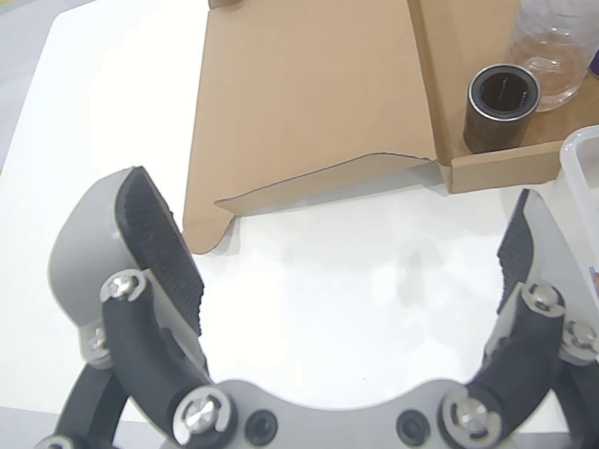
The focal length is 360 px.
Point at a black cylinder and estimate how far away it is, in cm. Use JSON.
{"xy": [504, 94], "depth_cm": 28.4}
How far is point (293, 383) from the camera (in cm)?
29.9
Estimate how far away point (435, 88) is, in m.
0.351
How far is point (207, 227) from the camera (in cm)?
35.8
